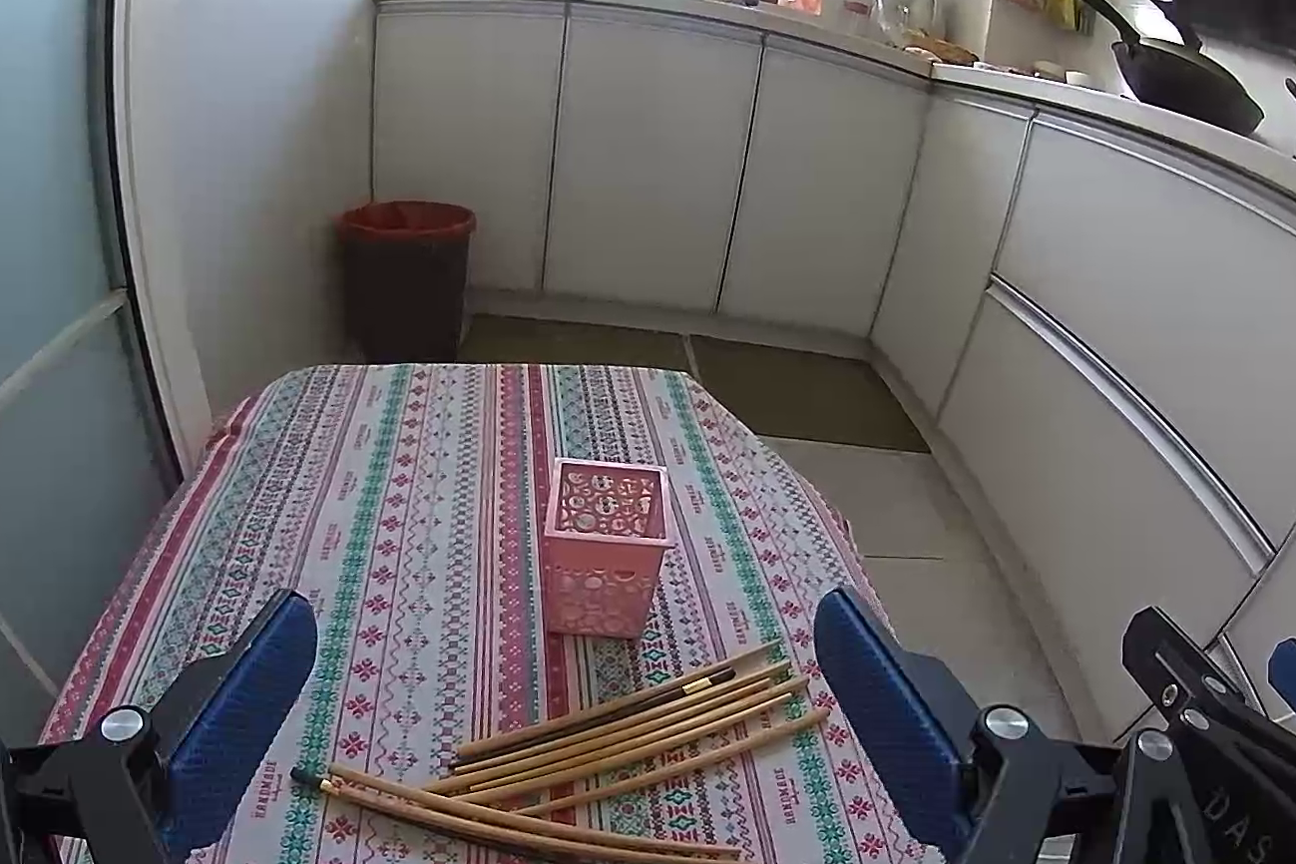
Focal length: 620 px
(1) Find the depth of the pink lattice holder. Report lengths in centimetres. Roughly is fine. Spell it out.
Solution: thirty-six centimetres
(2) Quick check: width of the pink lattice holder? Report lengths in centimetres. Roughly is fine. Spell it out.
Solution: seven centimetres
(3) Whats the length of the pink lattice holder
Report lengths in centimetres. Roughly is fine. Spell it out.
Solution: twelve centimetres
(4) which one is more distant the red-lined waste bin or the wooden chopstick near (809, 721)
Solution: the red-lined waste bin
